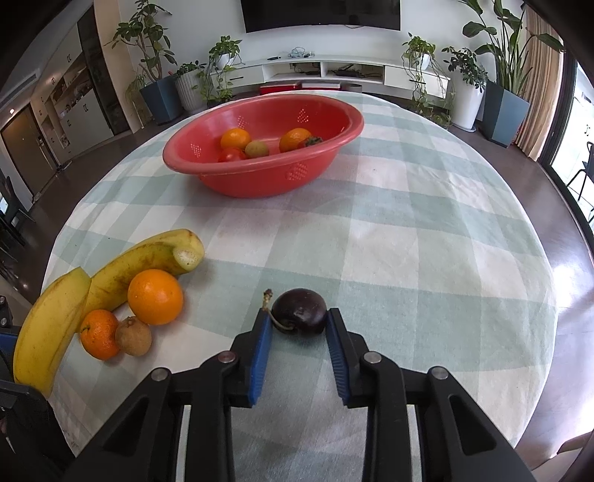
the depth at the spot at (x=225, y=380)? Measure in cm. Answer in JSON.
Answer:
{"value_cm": 6.9}
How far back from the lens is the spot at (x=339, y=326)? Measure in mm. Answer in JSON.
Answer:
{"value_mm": 100}
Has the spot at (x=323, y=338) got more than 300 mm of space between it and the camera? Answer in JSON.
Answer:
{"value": false}
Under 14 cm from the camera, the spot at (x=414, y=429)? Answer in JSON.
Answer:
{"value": true}
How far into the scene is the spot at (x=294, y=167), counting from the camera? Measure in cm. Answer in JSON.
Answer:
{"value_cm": 15.4}
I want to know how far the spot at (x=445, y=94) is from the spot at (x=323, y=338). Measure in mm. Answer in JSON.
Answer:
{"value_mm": 2022}
